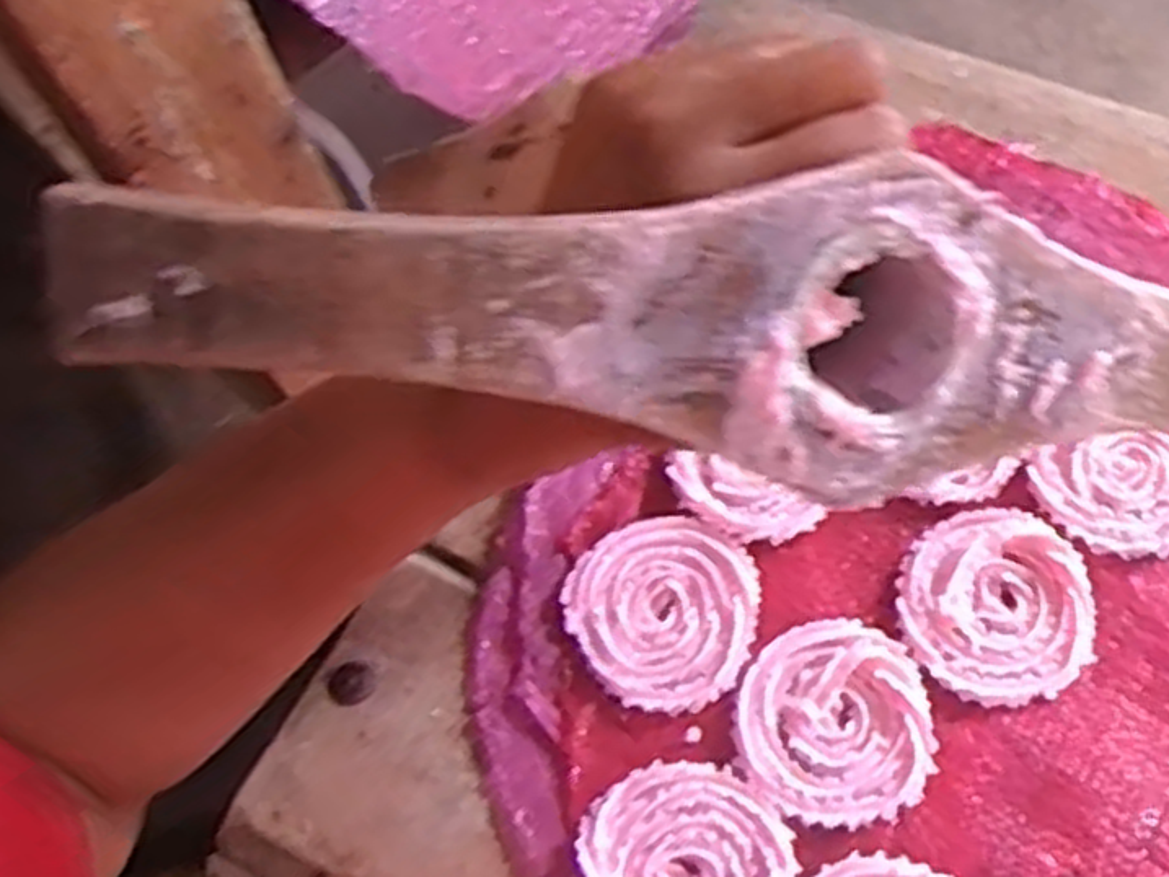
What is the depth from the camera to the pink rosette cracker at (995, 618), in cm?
47.1
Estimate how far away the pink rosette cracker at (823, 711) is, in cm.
45.1
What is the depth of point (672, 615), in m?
0.472
